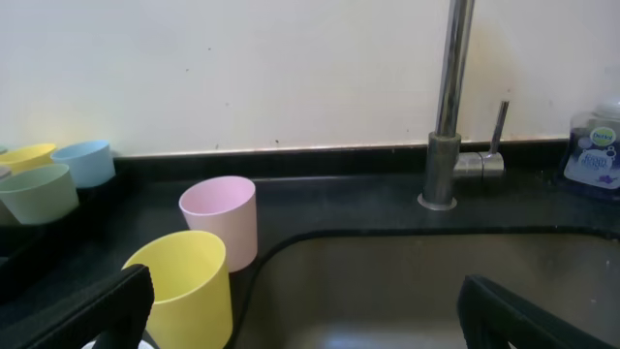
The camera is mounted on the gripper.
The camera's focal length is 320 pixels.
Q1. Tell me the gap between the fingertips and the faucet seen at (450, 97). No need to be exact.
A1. 31 centimetres

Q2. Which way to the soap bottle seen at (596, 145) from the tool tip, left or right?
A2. right

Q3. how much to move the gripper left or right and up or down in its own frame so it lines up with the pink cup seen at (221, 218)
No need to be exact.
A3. left by 8 centimetres, down by 9 centimetres

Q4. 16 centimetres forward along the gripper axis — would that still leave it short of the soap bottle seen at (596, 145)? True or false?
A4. true

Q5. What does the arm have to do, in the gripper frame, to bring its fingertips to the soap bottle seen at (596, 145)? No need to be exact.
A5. right by 34 centimetres, down by 7 centimetres, forward by 28 centimetres

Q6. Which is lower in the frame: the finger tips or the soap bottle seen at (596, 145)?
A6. the finger tips

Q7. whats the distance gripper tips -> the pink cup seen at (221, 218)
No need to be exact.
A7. 20 centimetres

